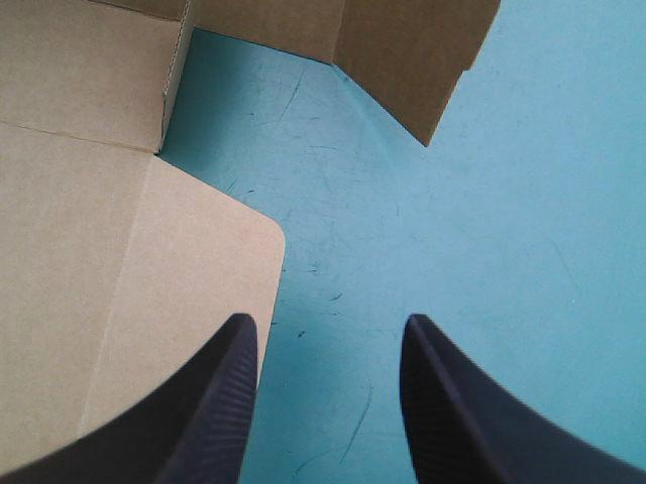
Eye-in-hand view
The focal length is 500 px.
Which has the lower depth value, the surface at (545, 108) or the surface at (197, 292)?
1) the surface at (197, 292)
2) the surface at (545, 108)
1

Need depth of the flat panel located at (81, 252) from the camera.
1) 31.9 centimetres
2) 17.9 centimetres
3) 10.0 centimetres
1

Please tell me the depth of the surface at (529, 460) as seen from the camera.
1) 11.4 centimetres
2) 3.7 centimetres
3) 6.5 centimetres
3

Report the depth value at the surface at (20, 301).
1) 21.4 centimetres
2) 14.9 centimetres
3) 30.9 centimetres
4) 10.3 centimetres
3

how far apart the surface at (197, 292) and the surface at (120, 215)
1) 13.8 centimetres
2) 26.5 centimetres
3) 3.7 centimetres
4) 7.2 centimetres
4

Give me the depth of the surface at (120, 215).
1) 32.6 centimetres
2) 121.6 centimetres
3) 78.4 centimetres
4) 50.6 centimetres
1

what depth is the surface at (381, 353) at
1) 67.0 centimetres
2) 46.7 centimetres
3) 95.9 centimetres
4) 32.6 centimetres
4

